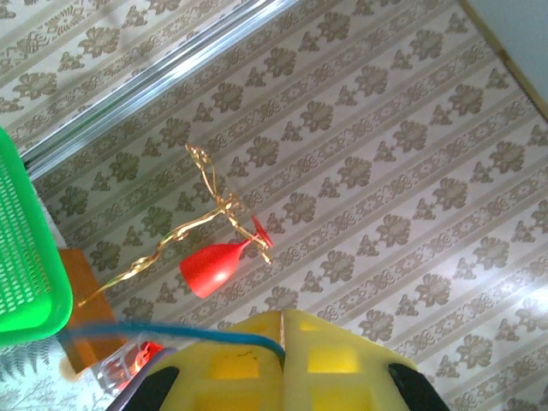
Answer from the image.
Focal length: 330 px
1. What's the depth to pixel [279, 211]?
69.1cm
2. please estimate depth for pixel [512, 354]
64.3cm
3. Determine whether pixel [145, 100] is positioned at a distance of less than 200cm from the camera.
Yes
4. How much is the distance from pixel [514, 181] to pixel [204, 206]?
63.0cm
5. What distance is there between pixel [279, 211] and pixel [342, 344]?
62.0cm
